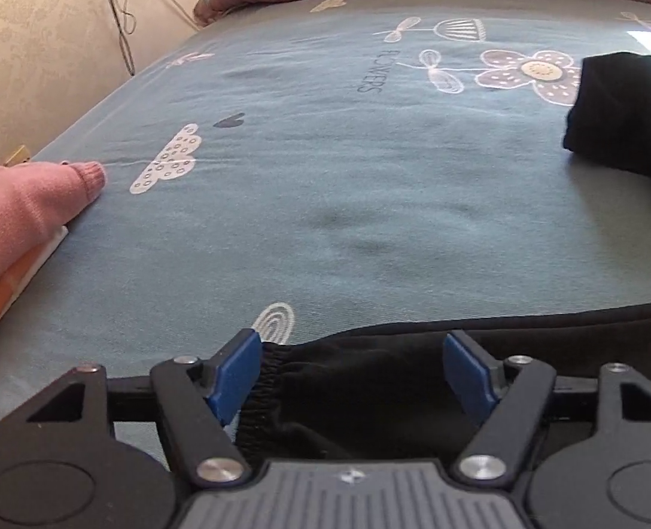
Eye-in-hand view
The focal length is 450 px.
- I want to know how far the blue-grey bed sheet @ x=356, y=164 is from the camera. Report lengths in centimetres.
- 40.6 centimetres.
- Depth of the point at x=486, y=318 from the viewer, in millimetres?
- 267 millimetres.
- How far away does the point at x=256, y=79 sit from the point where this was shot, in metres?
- 0.607 metres.
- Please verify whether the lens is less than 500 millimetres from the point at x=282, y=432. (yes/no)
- Yes.
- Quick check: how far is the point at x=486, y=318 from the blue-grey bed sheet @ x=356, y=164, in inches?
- 8.0 inches.
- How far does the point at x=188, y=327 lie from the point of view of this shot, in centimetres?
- 31.4 centimetres.
